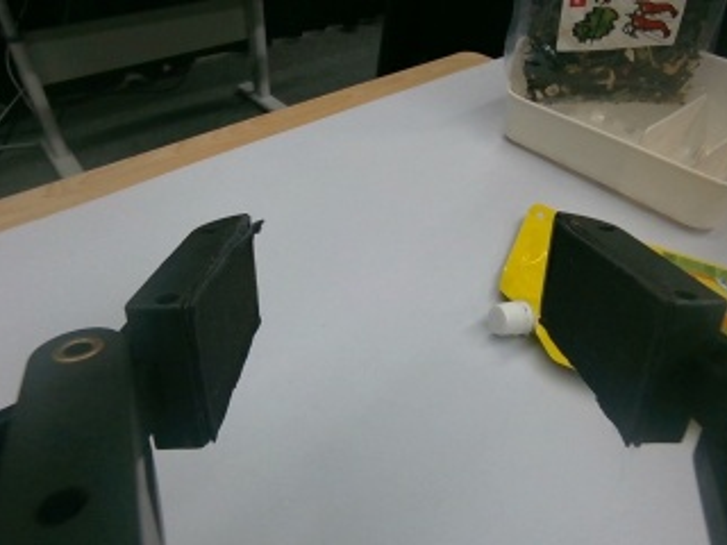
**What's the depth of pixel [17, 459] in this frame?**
5.4 cm.

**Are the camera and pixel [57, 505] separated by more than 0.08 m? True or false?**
False.

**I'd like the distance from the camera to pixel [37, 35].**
140.5 cm.

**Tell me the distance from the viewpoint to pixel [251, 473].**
24.1 cm.

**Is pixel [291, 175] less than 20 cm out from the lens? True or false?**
False.

